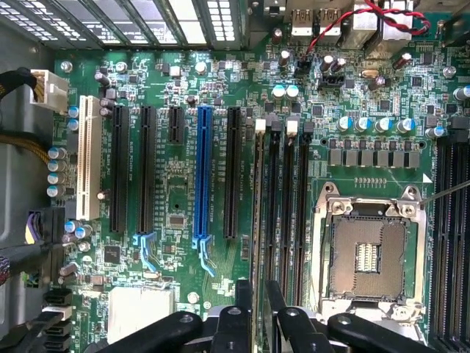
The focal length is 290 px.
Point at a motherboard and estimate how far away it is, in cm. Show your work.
Pixel: (213, 169)
Endpoints: (49, 193), (435, 178)
Size in the image = √((435 − 49)² + (193 − 178)²) = 386 px
True size ≈ 27.2 cm
Depth = focal length × true size ÷ size in the image = 290 × 27.2 ÷ 386 = 20.4 cm
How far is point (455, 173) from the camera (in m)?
0.19
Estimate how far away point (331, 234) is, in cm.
20.1
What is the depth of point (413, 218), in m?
0.20
